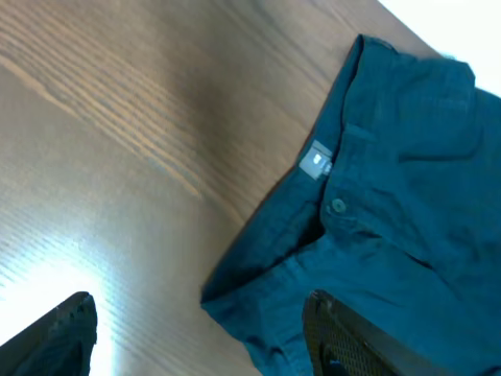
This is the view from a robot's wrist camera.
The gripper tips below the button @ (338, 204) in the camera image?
Yes.
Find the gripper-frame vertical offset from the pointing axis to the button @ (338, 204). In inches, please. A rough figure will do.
Move the gripper 5 inches down.
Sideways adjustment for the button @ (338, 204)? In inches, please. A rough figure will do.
Close to 7 inches right.
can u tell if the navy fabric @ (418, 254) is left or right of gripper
It's right for the navy fabric @ (418, 254).
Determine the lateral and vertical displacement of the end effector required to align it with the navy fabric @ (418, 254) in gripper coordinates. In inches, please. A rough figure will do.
It's 11 inches right and 8 inches down.
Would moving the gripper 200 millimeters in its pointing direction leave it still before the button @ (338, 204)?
yes
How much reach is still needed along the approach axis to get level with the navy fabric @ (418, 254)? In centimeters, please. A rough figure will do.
Around 28 centimeters to go.
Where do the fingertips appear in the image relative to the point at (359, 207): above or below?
The fingertips appear below the point at (359, 207) in the image.
